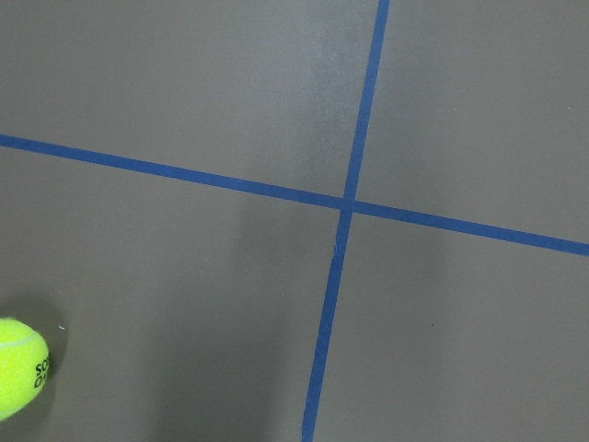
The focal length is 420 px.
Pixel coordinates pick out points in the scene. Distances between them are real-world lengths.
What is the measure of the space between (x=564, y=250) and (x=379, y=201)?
0.158 m

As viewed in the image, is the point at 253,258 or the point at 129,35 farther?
the point at 129,35

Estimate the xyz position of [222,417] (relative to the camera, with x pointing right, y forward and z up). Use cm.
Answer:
(-5.6, 32.8, -15.3)

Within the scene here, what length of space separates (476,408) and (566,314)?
0.349ft

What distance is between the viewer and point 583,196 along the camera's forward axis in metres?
0.361

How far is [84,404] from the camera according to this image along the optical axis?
0.329 m

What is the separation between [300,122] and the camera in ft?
1.226

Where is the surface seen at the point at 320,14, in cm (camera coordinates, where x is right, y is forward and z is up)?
(2.4, 39.3, 19.0)

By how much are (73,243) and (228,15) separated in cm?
24.7

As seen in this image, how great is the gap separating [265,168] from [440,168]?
15.1cm

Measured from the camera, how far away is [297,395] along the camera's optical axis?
0.332 m

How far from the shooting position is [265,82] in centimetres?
38.1

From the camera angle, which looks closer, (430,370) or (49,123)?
(430,370)

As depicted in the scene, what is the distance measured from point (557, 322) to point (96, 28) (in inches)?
18.75

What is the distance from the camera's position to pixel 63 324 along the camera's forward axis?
341mm

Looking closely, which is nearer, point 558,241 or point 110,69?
point 558,241

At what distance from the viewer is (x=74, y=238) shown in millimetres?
355

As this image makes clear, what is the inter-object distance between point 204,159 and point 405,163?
17.3 cm

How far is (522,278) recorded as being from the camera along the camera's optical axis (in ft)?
1.143

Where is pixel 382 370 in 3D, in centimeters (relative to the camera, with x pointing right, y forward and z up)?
(6.9, 33.5, -11.9)

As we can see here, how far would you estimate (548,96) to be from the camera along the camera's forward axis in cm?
37.8
